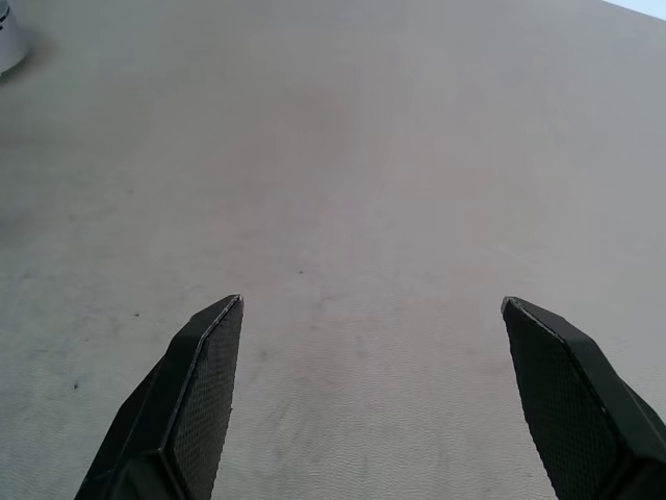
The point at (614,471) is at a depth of 2.5 inches.
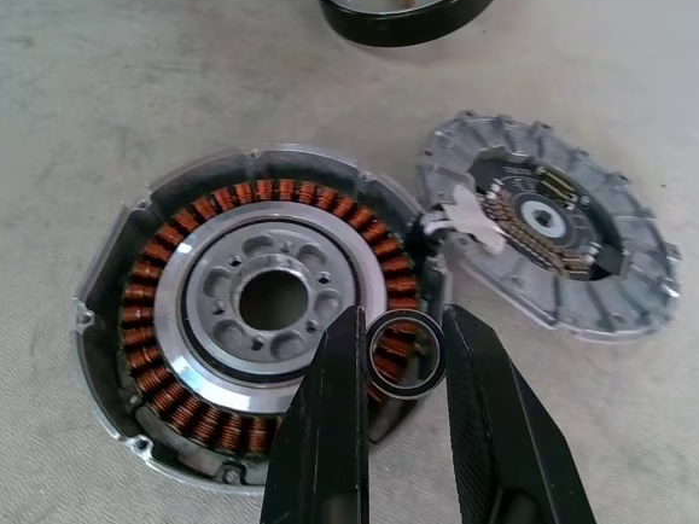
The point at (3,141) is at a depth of 6.9 inches.
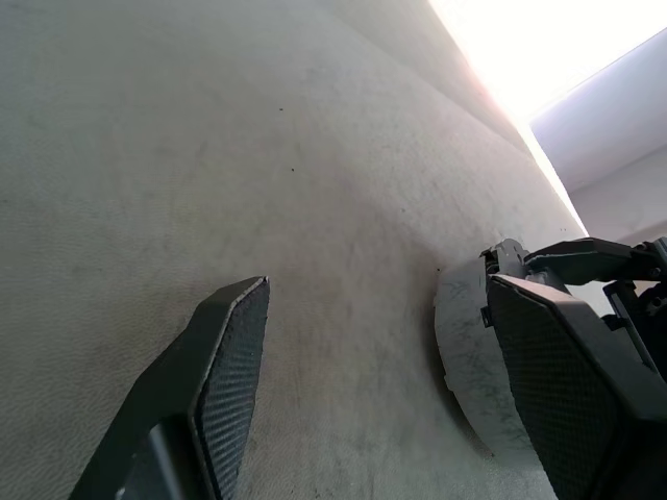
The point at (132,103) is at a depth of 4.5 inches.
